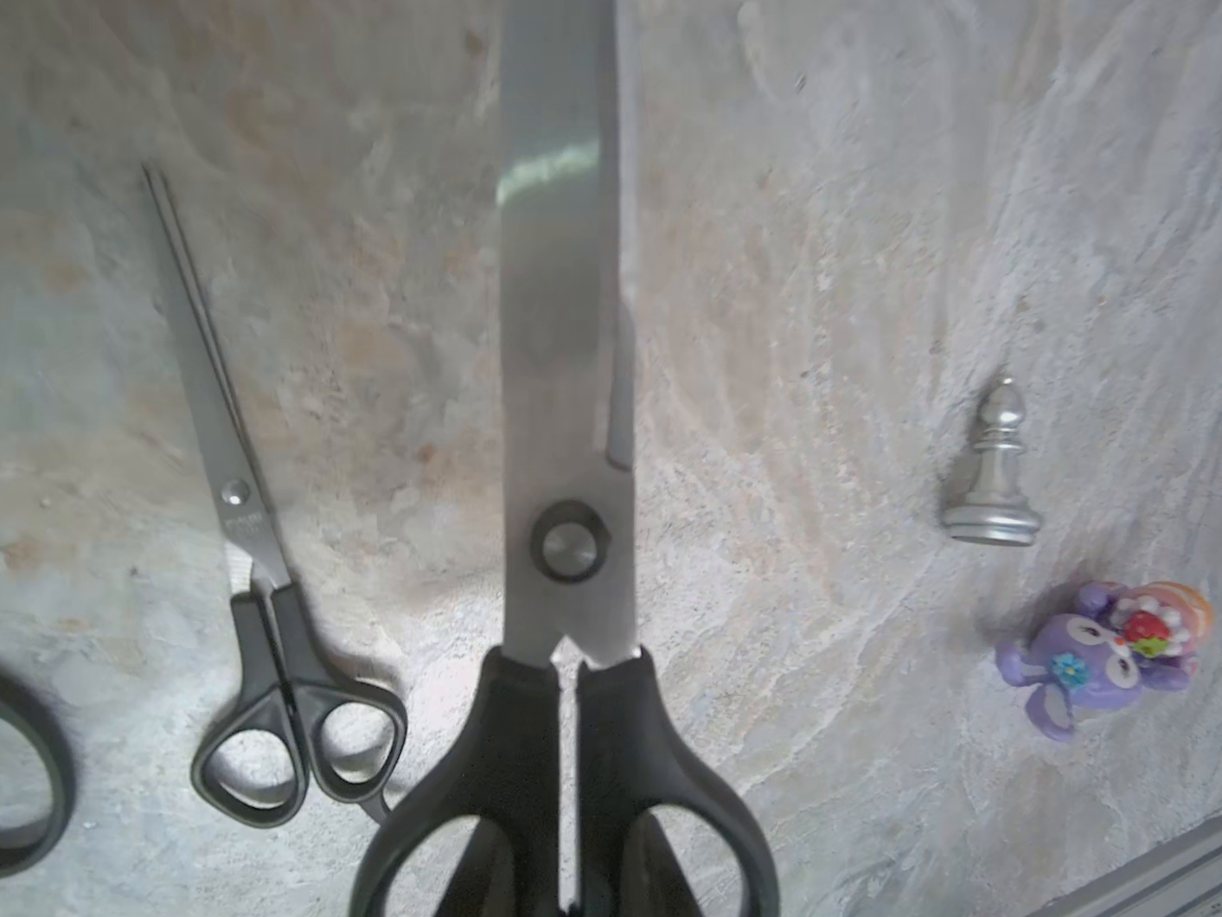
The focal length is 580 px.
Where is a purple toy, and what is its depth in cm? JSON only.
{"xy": [1108, 650], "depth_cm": 22.0}
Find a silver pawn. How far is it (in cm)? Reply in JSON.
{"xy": [992, 516], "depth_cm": 19.5}
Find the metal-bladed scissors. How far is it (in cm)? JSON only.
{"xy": [295, 689], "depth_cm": 14.8}
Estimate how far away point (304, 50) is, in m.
0.12
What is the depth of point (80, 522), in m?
0.13
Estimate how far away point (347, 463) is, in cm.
14.4
